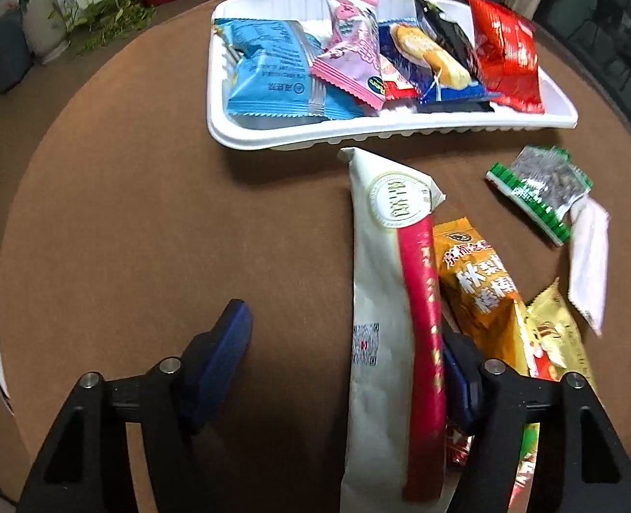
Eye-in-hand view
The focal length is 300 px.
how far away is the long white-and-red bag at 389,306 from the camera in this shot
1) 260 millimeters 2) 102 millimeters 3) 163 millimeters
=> 2) 102 millimeters
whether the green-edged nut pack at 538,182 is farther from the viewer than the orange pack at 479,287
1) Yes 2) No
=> 1) Yes
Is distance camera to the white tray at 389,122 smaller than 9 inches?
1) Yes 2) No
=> 1) Yes
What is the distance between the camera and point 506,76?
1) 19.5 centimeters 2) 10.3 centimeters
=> 1) 19.5 centimeters
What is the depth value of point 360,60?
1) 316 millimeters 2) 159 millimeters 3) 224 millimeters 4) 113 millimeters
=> 2) 159 millimeters
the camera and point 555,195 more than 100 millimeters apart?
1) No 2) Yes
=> 2) Yes
